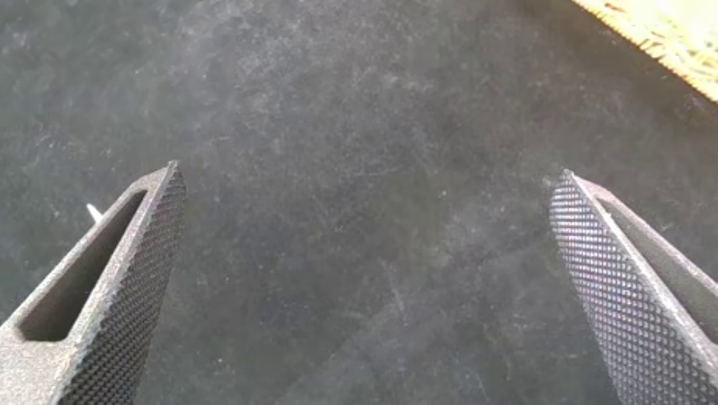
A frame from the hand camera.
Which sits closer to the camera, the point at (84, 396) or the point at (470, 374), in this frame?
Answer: the point at (84, 396)
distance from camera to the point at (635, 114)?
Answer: about 275 mm
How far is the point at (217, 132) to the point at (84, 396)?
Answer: about 213 mm
